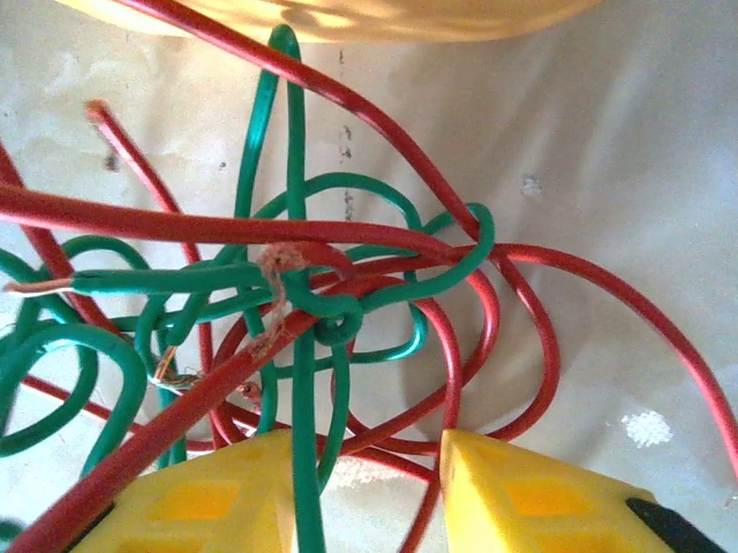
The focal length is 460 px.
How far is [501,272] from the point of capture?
0.321 feet

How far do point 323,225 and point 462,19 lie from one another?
5.2cm

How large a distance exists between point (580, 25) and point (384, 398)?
0.089 meters

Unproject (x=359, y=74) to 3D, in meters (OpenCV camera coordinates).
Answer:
(-0.002, -0.046, 0.100)

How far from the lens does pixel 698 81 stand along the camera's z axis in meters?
0.085

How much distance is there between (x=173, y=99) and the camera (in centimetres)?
11.1

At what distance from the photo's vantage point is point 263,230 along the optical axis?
0.068 metres

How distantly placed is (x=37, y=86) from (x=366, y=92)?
0.091m

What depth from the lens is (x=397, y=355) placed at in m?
0.103

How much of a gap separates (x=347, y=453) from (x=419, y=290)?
4.4 cm

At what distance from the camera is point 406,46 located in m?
0.097

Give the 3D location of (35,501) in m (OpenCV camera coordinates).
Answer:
(-0.104, 0.069, 0.140)

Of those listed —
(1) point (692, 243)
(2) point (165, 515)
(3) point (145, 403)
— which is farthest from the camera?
(3) point (145, 403)

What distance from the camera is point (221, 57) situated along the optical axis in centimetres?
10.7

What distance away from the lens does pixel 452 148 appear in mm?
97

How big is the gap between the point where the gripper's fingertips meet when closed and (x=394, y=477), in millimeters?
22

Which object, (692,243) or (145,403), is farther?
(145,403)

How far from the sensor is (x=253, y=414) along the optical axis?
109 millimetres

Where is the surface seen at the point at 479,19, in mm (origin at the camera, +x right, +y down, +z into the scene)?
(22, -51, 88)

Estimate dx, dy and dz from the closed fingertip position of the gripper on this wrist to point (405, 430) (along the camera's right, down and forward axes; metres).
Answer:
(0.008, 0.000, 0.015)

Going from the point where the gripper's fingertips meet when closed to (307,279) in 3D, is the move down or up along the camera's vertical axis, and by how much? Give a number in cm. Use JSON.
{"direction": "up", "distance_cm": 3.6}

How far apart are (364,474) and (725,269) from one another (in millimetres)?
90

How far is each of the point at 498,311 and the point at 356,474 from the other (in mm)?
54

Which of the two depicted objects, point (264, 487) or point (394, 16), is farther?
point (394, 16)

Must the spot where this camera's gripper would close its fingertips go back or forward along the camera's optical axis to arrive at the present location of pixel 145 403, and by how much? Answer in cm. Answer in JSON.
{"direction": "forward", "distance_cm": 3.2}

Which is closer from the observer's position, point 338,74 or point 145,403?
point 338,74

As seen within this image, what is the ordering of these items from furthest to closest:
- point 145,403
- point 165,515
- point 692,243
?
point 145,403 > point 692,243 > point 165,515
